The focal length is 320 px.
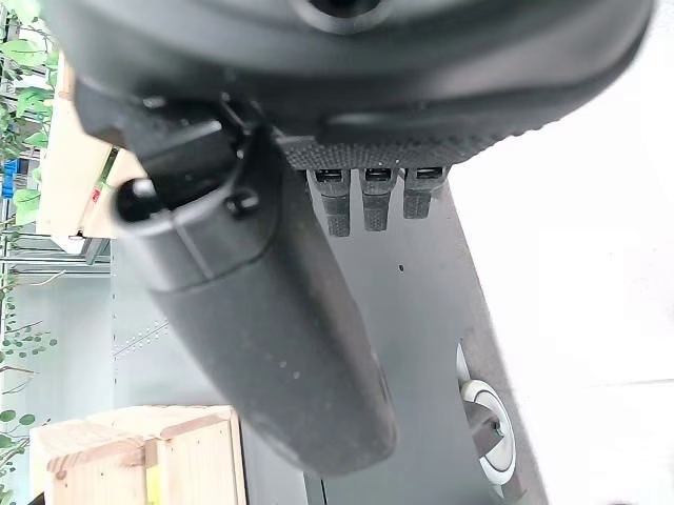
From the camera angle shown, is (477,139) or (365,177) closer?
(477,139)

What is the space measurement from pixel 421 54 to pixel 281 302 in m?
0.048

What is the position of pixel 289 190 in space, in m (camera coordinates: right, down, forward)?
(-0.009, -0.015, 0.064)

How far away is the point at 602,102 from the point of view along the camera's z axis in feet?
1.475

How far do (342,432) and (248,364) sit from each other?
37 mm

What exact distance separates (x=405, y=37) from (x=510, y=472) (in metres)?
0.618

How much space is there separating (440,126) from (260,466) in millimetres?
317

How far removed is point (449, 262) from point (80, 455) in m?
0.538

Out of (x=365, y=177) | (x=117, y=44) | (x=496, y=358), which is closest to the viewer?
(x=117, y=44)

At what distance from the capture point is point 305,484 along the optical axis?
254 mm

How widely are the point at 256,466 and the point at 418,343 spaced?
0.242 meters

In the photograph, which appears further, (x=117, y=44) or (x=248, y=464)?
(x=248, y=464)

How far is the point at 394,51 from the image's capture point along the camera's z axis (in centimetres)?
4.3

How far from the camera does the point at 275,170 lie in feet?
0.200

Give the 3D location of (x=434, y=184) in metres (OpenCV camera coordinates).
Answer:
(0.041, -0.032, 0.127)

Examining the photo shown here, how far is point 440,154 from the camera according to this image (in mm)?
73

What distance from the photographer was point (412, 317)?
0.434 metres

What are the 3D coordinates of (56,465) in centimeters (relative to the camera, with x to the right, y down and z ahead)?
(-20.4, 15.0, 23.2)

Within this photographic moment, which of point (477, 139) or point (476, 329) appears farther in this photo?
point (476, 329)

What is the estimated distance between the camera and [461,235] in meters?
0.589

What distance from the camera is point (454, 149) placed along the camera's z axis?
70mm

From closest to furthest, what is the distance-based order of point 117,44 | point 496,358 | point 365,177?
point 117,44
point 365,177
point 496,358

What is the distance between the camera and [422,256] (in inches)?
19.91
